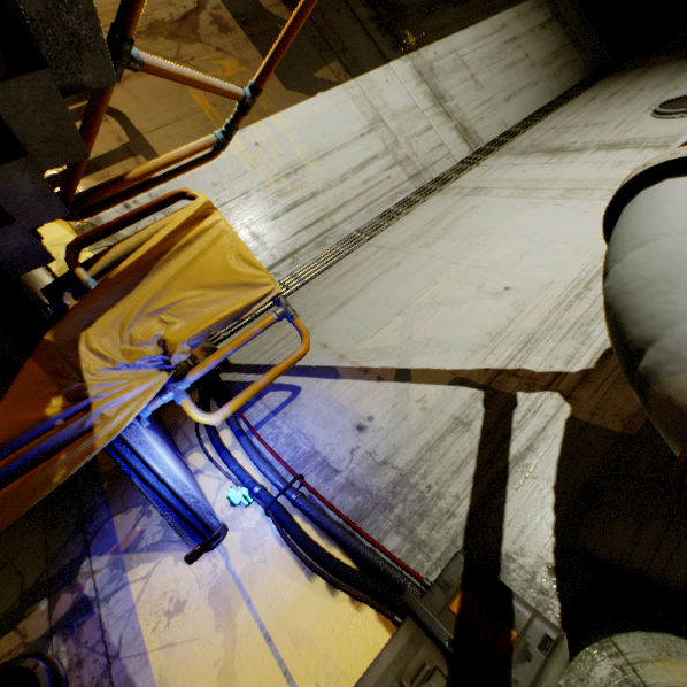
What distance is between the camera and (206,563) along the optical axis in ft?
7.51

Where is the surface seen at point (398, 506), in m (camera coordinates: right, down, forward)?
(0.33, 0.97, 2.17)

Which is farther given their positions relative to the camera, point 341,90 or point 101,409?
point 341,90

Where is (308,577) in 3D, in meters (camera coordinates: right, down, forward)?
(-0.19, 1.29, 2.03)

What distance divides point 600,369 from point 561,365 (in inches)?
9.0

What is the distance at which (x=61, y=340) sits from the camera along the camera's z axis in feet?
7.55

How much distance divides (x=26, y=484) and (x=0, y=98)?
1.86 meters

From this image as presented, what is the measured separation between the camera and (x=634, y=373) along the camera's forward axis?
1185mm

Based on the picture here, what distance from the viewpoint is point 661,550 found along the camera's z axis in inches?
57.6

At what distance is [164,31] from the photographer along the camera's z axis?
16.5ft

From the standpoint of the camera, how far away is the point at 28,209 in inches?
77.8

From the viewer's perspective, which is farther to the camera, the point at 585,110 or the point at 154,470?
the point at 585,110

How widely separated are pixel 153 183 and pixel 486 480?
119 inches

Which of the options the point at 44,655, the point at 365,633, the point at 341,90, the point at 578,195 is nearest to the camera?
the point at 365,633

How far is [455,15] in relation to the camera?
700 centimetres

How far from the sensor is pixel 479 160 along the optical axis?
20.2ft

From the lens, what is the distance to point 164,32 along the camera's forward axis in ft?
16.5

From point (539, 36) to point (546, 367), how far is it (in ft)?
29.2

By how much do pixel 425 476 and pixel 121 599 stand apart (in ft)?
6.66

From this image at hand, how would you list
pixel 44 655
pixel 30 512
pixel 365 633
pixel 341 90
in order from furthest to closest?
pixel 341 90, pixel 30 512, pixel 44 655, pixel 365 633

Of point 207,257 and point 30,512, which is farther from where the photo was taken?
point 30,512

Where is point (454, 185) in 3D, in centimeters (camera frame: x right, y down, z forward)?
(176, -250, 580)

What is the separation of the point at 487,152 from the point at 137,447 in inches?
268
